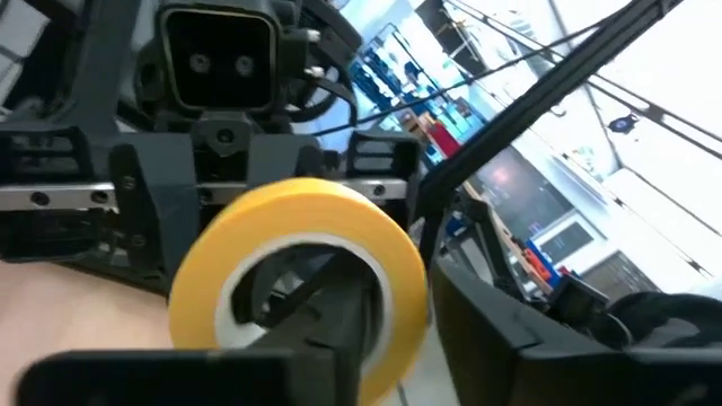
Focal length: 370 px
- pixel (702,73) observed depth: 2.98 meters.
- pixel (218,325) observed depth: 0.09 meters.
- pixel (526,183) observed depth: 4.85 meters.
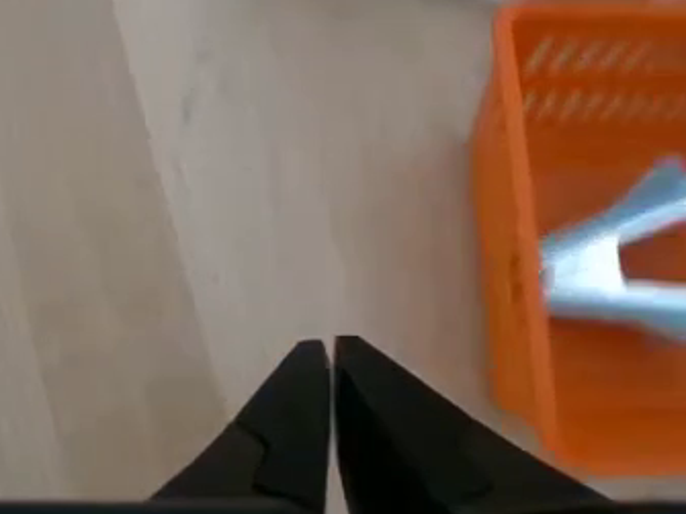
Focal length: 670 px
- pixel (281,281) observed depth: 0.20 meters.
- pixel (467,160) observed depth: 0.22 meters.
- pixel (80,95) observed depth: 0.20 meters.
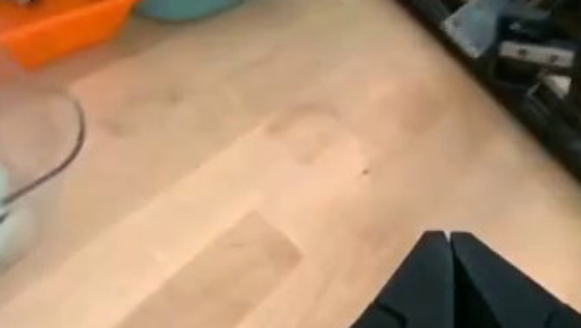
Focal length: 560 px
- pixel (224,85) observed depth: 0.44 meters.
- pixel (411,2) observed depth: 0.57 meters.
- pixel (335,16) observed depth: 0.53 meters.
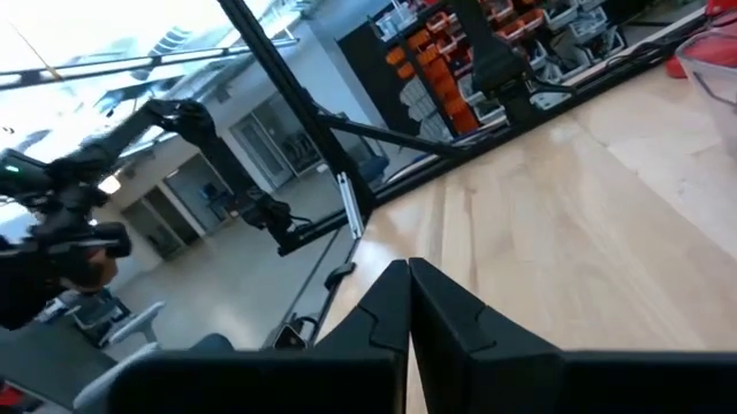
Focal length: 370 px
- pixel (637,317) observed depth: 0.23 meters.
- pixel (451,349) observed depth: 0.06 meters.
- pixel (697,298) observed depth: 0.22 meters.
